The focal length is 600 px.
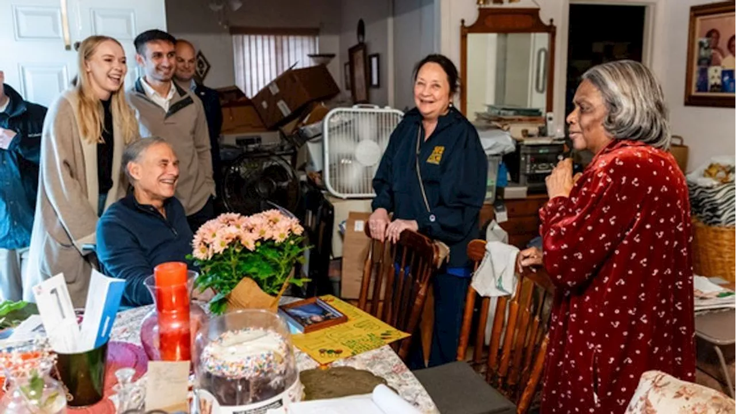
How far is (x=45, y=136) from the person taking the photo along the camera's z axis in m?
2.12

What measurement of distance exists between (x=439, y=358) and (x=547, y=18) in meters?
2.66

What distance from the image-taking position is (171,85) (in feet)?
8.87

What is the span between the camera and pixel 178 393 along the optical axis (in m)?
1.10

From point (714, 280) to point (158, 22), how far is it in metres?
2.79

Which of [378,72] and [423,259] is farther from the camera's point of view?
[378,72]

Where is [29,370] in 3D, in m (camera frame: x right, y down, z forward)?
(-0.62, 0.30, 1.10)

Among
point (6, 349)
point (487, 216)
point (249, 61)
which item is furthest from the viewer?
point (249, 61)

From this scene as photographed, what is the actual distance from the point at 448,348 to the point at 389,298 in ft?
1.59

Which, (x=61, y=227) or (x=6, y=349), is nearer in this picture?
(x=6, y=349)

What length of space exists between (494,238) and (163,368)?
217 cm

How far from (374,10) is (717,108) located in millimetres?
3164

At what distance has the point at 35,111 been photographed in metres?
2.58

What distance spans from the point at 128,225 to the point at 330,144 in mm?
1428

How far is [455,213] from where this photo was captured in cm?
221

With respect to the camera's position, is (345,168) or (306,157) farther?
(306,157)

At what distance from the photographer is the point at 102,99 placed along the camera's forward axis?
7.37ft

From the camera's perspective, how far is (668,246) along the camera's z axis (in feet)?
4.55

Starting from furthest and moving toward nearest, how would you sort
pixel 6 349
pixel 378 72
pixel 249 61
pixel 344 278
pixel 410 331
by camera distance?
pixel 249 61 > pixel 378 72 > pixel 344 278 > pixel 410 331 > pixel 6 349

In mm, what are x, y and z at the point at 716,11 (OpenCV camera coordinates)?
(2012, -1128, 3477)

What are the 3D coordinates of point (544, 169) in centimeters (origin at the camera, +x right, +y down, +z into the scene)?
(109, -23, 371)

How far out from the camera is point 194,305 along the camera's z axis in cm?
139

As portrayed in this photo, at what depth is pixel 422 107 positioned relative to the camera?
89.1 inches
